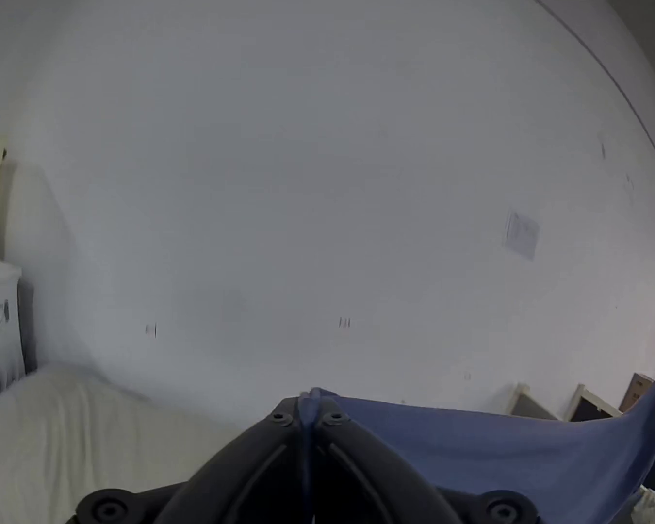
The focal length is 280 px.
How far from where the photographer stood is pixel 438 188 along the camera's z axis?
89.7 centimetres

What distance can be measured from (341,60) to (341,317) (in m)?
0.866

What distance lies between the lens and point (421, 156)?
872 millimetres

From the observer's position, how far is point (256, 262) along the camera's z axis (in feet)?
2.681

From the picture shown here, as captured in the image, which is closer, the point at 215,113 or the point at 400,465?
the point at 400,465

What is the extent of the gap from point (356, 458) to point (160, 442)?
34.13 inches

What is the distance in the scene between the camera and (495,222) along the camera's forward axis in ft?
3.146

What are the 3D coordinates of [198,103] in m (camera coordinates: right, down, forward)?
(-0.394, -0.510, 0.718)

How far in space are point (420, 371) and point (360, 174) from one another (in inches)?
29.40

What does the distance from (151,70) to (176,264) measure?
2.253 ft

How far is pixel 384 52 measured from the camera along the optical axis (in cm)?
79.6

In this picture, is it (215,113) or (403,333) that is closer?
(215,113)

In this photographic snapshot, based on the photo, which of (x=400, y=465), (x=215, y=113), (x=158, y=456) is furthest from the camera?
(x=215, y=113)

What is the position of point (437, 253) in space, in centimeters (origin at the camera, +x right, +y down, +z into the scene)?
(38.5, -3.3, 92.5)

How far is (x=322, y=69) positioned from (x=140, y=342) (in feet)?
3.611

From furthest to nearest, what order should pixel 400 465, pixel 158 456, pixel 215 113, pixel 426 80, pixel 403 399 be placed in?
1. pixel 403 399
2. pixel 426 80
3. pixel 215 113
4. pixel 158 456
5. pixel 400 465

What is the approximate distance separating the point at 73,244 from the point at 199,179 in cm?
53.4

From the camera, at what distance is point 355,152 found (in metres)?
0.830

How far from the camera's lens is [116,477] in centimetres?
39.9

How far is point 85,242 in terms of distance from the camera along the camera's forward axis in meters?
0.697

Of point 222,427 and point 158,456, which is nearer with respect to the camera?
point 158,456

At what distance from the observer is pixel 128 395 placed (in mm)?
726

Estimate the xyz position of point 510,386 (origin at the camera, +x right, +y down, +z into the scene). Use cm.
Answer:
(91.4, 59.1, 108.3)
